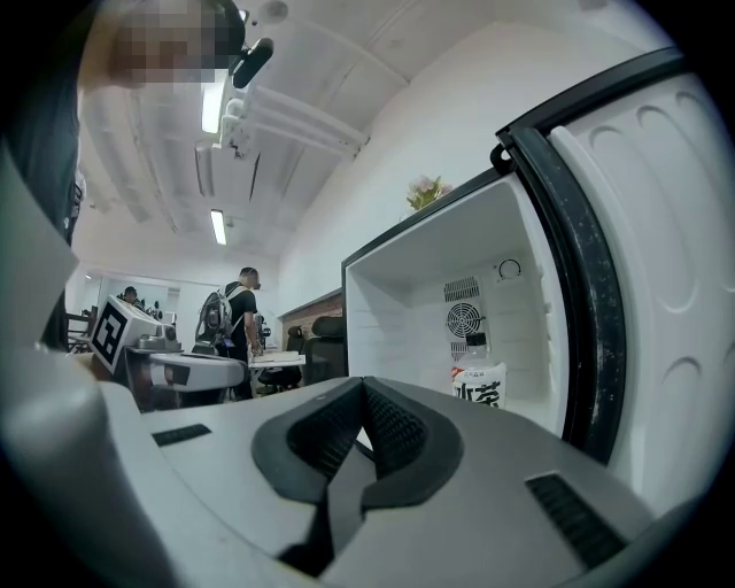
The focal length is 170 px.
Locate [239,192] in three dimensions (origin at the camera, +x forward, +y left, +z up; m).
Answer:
(1.846, 1.721, 1.383)

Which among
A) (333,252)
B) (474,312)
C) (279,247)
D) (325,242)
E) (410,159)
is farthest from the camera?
(279,247)

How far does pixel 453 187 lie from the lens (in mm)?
446

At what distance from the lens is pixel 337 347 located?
1132 millimetres

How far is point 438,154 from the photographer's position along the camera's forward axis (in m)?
0.745

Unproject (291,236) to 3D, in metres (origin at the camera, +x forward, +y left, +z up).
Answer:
(3.420, 1.599, 1.238)

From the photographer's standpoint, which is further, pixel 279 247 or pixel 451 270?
pixel 279 247

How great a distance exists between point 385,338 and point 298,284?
2.446 m

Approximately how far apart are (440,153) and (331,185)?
159.2 cm

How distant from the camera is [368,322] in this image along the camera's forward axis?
431mm

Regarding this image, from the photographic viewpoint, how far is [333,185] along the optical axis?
187.8cm

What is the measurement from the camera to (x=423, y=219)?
25.0 centimetres

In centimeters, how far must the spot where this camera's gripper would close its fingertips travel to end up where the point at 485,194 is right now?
24.7

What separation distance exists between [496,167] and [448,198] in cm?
7.6

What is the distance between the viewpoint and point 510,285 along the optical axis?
303 mm

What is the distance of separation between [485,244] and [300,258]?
271.3cm

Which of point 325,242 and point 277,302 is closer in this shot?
point 325,242

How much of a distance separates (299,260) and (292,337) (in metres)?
1.254

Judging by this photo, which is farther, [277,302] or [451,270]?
[277,302]

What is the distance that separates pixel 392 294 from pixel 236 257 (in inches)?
178.52

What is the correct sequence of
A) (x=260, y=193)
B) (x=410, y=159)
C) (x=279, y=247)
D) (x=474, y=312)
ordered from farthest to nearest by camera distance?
(x=279, y=247), (x=260, y=193), (x=410, y=159), (x=474, y=312)

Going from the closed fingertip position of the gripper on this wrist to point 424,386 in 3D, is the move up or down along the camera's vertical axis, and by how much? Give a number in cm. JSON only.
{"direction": "down", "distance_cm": 21.2}

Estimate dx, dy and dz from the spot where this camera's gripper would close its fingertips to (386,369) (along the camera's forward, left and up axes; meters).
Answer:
(0.327, -0.059, -0.144)

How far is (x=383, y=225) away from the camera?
3.533 feet

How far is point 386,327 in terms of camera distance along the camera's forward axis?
460 millimetres

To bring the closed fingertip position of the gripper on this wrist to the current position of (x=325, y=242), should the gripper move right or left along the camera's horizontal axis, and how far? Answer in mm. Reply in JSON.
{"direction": "left", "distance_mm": 446}

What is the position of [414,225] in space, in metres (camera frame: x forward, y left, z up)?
(0.265, -0.077, 0.111)
